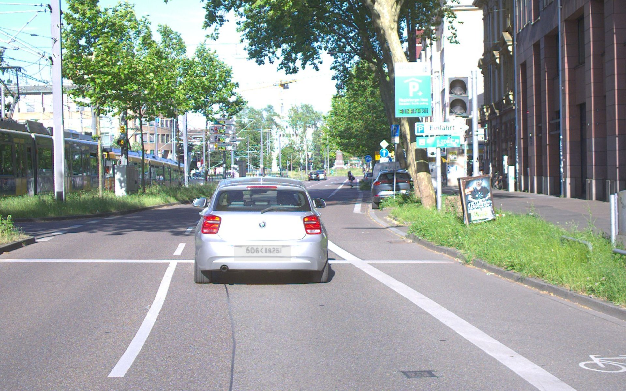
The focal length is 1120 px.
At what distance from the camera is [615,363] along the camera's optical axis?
29.6ft

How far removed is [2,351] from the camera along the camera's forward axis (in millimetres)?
9456

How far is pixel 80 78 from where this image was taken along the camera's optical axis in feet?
143

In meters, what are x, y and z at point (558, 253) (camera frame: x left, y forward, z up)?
(-3.34, 15.05, -0.83)

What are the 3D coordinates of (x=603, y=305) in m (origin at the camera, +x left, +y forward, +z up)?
(-3.19, 12.14, -1.23)

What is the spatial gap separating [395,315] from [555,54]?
4218 cm

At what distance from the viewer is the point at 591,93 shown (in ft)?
148

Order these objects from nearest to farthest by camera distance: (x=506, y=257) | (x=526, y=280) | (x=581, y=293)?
1. (x=581, y=293)
2. (x=526, y=280)
3. (x=506, y=257)

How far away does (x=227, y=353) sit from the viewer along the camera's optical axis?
9530 mm

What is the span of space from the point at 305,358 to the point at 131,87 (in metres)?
33.4

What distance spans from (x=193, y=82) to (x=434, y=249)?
39.7m

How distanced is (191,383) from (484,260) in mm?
10220

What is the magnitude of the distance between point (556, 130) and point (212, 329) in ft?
142

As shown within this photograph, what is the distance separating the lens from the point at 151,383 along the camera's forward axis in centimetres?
812

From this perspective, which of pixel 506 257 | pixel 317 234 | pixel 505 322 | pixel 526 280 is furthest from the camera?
pixel 506 257

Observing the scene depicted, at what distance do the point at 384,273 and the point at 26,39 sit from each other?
974 inches

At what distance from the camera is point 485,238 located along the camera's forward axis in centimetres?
1930

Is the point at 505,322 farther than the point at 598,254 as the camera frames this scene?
No

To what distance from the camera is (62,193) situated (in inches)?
1525

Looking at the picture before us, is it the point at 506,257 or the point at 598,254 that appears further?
the point at 506,257

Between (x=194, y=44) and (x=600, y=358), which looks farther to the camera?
(x=194, y=44)

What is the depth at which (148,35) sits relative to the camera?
5082cm

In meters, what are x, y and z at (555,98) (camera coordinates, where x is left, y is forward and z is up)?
(-11.39, 51.97, 4.32)
